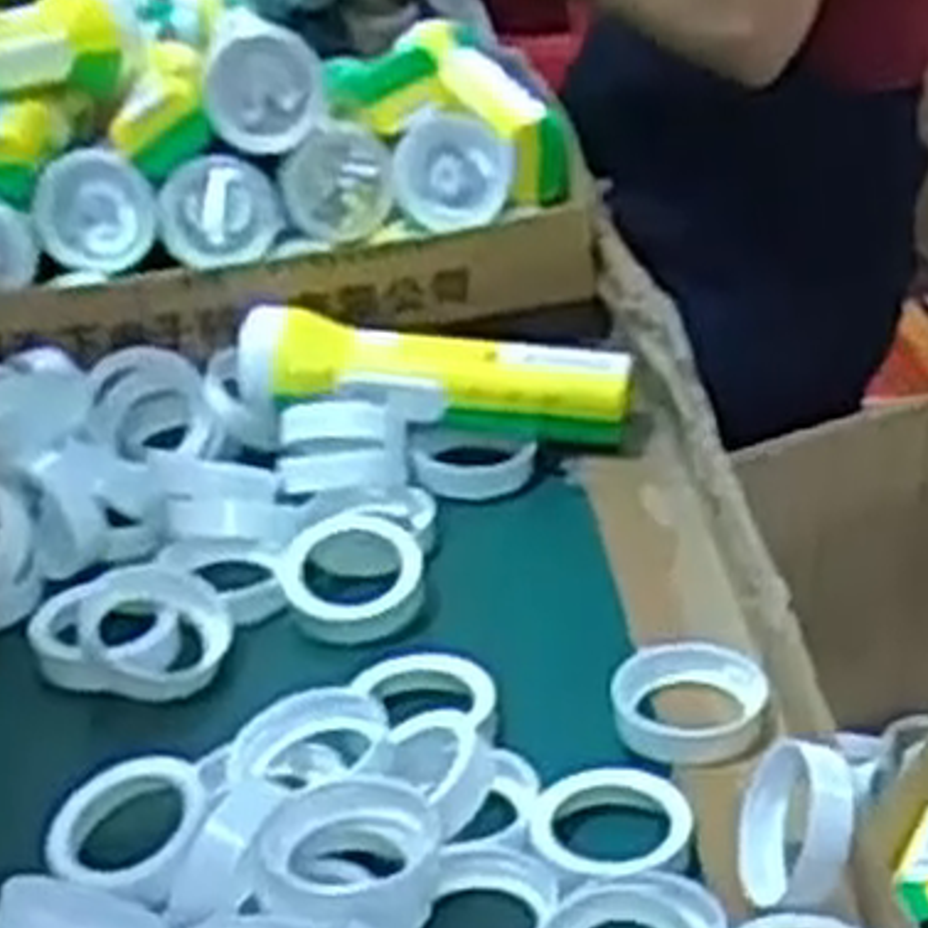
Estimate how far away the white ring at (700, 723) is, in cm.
69.1
